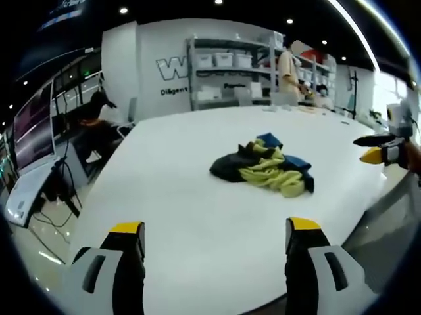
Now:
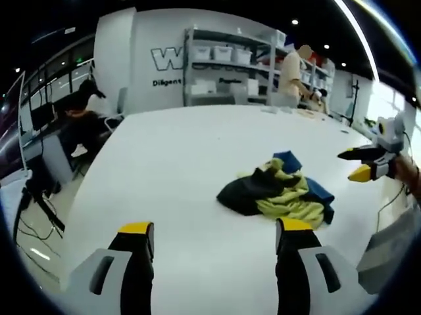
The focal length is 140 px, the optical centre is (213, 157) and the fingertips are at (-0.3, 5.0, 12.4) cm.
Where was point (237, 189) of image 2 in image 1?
[224, 162]
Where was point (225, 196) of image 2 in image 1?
[215, 168]
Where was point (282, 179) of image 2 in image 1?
[260, 152]
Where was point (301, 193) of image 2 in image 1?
[277, 162]
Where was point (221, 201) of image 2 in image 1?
[213, 172]
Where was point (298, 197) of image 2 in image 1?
[275, 165]
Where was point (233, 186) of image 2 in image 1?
[222, 160]
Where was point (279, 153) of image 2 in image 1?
[260, 135]
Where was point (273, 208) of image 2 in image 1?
[254, 175]
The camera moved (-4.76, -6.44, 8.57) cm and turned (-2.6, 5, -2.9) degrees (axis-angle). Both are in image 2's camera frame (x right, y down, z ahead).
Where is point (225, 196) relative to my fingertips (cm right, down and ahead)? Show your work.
Same point in image 1: (215, 168)
Lens distortion: small
Without the rotation = (215, 168) rotated by (2.6, -5, 2.9) degrees = (202, 161)
Disparity in y = 161 − 196 = -35 px
Pixels from centre = 161 − 157 = 4 px
Depth = (focal length × move down − pixels from centre × move ahead) ÷ disparity = (140 × (-6.44) − 4 × 8.57) ÷ (-35) = (-901.6 − 34.28) ÷ (-35) = -935.88 ÷ (-35) = 26.7 cm
Right of the camera ≈ 2.3 cm
Down from the camera ≈ 7.7 cm
Offset = (right, down, depth) − fingertips = (2.3, 7.7, 26.7) − (-0.3, 5.0, 12.4) = (2.6, 2.7, 14.3) cm
Between the fingers? no
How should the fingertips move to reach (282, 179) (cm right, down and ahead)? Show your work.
Same point in image 1: (260, 152)
Lens distortion: too large to triangulate
Depth ≈ 23.7 cm
Right of the camera ≈ 12.9 cm
Down from the camera ≈ 4.1 cm
Offset = (right, down, depth) − fingertips = (12.9, 4.1, 23.7) − (-0.3, 5.0, 12.4) = (13.2, -0.9, 11.3) cm
Between the fingers? no
